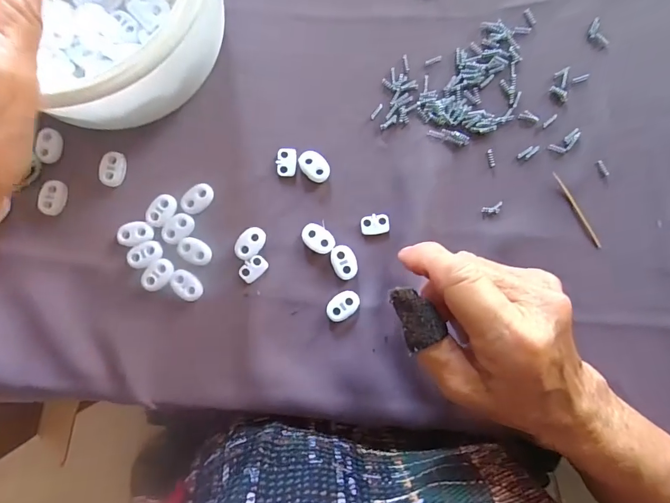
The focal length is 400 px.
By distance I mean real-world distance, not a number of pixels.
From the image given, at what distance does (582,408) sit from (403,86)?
0.219 meters

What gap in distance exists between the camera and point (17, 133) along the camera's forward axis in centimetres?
15.7

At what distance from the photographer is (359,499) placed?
0.707 ft

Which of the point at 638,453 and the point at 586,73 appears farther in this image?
the point at 586,73

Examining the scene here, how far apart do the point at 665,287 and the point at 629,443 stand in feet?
0.387

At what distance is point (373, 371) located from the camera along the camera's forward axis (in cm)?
26.2

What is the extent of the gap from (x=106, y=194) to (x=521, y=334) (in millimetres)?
260

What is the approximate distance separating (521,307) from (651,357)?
0.167m

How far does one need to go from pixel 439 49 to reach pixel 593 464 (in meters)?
0.267

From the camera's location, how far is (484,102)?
0.887ft

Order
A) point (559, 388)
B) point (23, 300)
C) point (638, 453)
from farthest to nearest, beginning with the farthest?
point (23, 300)
point (638, 453)
point (559, 388)

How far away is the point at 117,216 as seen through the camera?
26.8cm

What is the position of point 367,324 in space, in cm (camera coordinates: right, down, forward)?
(2.2, 4.8, 26.3)

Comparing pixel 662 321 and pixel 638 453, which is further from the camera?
pixel 662 321

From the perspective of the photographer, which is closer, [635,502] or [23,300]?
[635,502]

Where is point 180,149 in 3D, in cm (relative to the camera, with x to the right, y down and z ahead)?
(-10.3, -6.9, 27.3)

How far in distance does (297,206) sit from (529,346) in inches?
6.53

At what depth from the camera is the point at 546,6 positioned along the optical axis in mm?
272

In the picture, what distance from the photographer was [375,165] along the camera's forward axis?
0.883 ft

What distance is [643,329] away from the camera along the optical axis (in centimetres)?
26.5

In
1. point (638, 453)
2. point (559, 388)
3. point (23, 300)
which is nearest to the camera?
point (559, 388)

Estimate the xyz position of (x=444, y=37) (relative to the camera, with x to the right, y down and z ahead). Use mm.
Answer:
(76, -148, 274)

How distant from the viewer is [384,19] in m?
0.274
